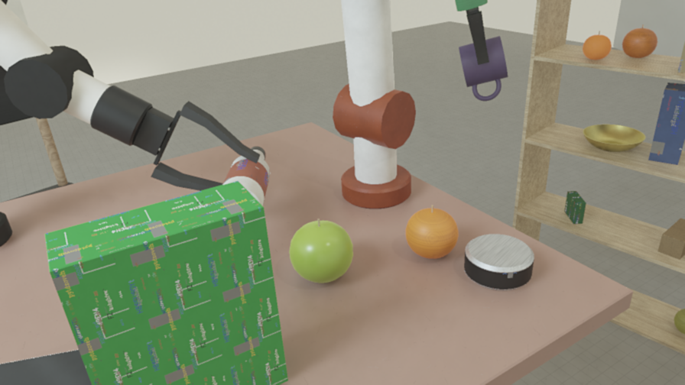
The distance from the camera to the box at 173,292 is 43.8 centimetres.
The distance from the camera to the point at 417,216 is 70.8 centimetres.
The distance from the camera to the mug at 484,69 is 102.8 centimetres.
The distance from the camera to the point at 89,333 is 41.4 centimetres.
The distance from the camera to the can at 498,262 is 64.9 centimetres.
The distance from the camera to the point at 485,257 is 66.1 centimetres.
